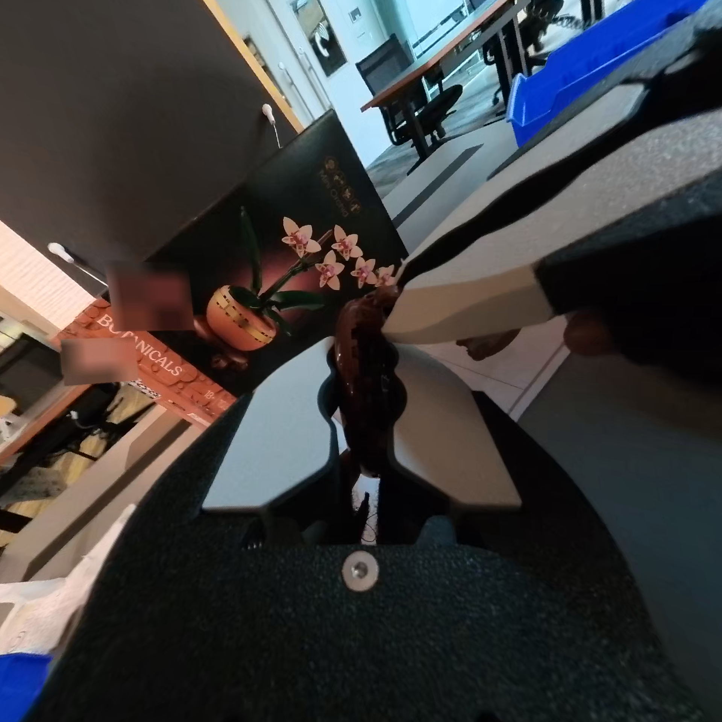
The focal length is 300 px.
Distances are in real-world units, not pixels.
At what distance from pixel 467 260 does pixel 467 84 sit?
6003 mm

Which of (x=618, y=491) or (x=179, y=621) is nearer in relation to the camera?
(x=179, y=621)

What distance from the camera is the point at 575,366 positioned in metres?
0.195

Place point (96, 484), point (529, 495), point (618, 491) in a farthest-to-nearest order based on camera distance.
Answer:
point (96, 484), point (618, 491), point (529, 495)

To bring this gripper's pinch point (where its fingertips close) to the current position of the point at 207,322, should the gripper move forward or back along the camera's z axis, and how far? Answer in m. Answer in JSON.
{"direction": "forward", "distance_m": 0.110}

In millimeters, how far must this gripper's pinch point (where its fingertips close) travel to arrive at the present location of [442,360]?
137

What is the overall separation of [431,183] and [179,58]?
0.434 m

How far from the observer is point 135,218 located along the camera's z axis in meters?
0.307

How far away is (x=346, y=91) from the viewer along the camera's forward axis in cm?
433.8

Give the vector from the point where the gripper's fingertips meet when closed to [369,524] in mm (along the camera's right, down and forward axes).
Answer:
(5, 112, 46)

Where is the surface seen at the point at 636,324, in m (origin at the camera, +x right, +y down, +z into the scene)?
(0.062, -0.008, 0.069)

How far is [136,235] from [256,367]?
0.188 metres

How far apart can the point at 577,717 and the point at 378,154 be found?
5816 millimetres

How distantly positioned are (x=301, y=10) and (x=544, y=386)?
5.800 meters

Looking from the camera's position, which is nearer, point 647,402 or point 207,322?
point 647,402

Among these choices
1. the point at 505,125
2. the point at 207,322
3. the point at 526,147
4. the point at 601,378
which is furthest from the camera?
the point at 505,125

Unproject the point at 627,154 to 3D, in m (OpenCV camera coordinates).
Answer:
(0.058, -0.045, 0.066)

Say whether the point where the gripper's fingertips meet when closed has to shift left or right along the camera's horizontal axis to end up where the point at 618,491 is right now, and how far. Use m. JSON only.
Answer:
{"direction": "right", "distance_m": 0.122}

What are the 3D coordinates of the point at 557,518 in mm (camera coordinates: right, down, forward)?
(39, 31, 60)

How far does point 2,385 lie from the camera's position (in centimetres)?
199.4

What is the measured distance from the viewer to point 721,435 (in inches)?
5.40

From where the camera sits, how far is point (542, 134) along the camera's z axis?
99 mm

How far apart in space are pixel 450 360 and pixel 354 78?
5.746 metres

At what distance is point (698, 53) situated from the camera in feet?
0.232

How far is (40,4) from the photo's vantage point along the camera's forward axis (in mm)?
264

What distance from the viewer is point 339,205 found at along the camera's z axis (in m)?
0.282
